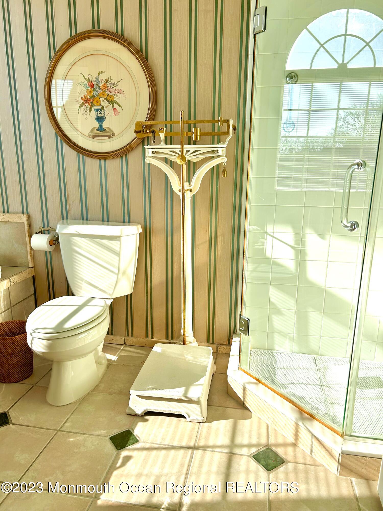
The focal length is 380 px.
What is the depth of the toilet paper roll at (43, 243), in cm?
236.5
